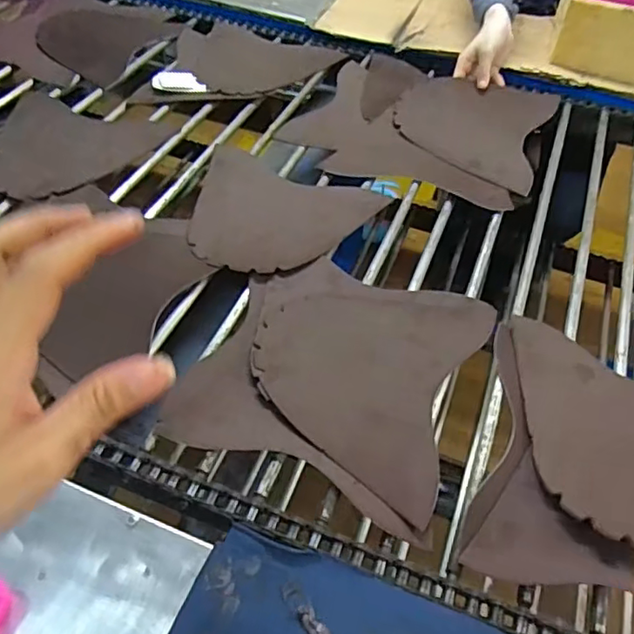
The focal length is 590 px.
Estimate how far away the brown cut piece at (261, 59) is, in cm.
99.9
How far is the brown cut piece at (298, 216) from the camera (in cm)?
74.4
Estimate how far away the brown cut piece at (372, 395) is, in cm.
60.2
